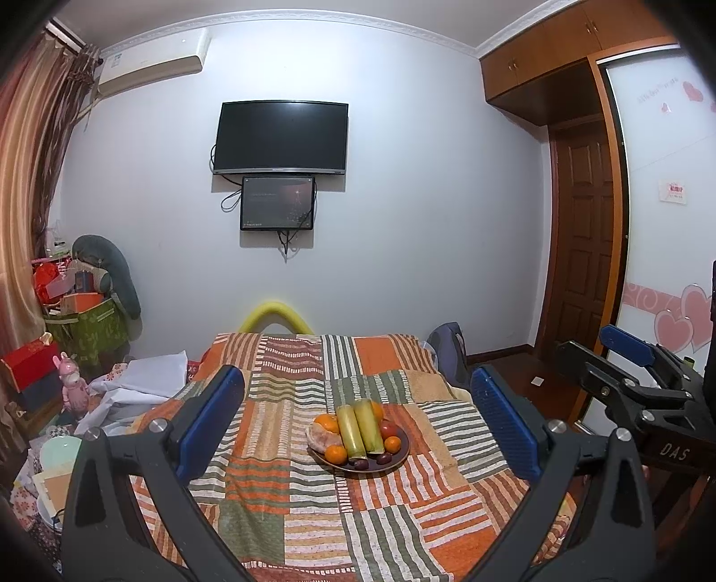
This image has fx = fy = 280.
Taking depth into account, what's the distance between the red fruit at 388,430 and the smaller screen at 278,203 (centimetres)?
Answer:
122.0cm.
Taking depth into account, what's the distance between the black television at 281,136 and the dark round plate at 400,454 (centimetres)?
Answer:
147.4cm.
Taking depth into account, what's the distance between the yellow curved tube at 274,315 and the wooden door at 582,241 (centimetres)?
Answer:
221.5cm.
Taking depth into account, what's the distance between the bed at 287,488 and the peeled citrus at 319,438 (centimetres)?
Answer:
11.1cm.
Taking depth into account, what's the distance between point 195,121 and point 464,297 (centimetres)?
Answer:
209.2cm.
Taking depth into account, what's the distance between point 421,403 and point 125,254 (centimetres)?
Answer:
174.1cm.
